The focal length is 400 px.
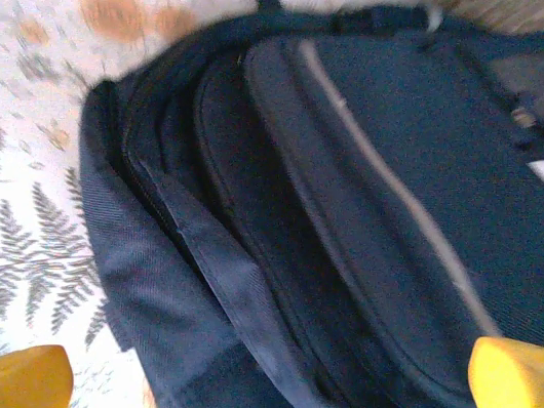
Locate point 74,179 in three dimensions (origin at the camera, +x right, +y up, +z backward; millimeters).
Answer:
(-113, 14, -226)

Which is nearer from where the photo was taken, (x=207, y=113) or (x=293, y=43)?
(x=207, y=113)

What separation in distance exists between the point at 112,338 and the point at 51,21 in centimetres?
19.3

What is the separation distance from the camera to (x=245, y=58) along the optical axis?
238mm

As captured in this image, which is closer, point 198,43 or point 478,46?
point 198,43

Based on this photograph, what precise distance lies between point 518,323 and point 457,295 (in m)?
0.031

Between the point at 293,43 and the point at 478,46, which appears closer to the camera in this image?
the point at 293,43

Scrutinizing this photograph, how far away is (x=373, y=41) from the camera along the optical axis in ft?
0.943

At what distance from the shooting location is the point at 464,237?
0.188 m

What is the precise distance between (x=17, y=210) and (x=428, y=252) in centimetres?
20.7

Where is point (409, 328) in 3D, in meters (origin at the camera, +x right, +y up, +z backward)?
(0.052, -0.047, -0.151)

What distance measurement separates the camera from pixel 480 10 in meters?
0.460

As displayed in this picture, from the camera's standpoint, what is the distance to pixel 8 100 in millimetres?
219

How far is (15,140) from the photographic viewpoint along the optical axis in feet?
0.709

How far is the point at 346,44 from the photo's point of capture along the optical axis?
0.276m

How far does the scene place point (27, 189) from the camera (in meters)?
0.213

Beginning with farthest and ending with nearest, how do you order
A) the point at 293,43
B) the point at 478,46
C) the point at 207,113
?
1. the point at 478,46
2. the point at 293,43
3. the point at 207,113

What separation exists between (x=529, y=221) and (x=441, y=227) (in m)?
0.061

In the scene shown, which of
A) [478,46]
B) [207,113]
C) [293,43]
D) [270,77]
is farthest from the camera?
[478,46]

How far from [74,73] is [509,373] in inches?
10.15

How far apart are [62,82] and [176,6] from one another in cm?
10.1

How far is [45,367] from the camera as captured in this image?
0.273 feet

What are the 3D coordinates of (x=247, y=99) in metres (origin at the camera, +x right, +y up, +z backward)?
(-0.014, 0.058, -0.223)
